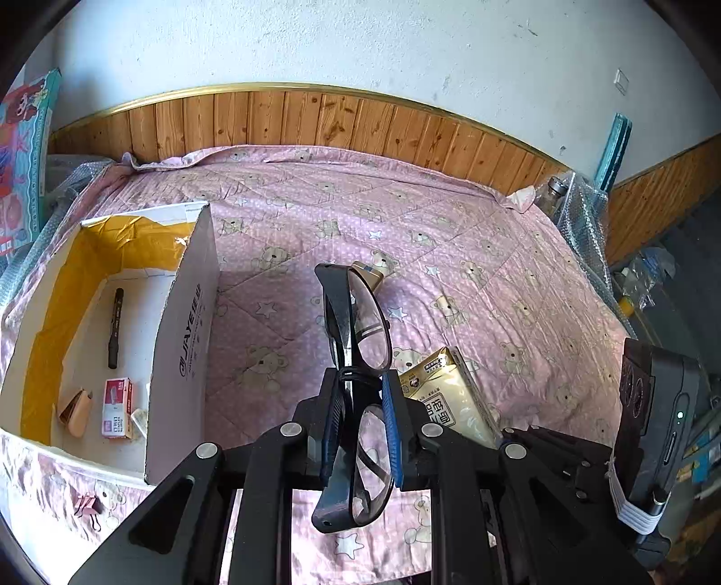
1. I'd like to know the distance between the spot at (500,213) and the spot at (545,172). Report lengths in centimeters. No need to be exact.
29 centimeters.
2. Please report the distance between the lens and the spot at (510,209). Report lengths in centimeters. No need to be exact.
77 centimeters.
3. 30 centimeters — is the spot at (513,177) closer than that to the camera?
No.
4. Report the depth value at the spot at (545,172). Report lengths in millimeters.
727 millimeters.
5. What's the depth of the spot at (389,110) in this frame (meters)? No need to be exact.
0.58 meters.
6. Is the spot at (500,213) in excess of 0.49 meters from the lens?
Yes.
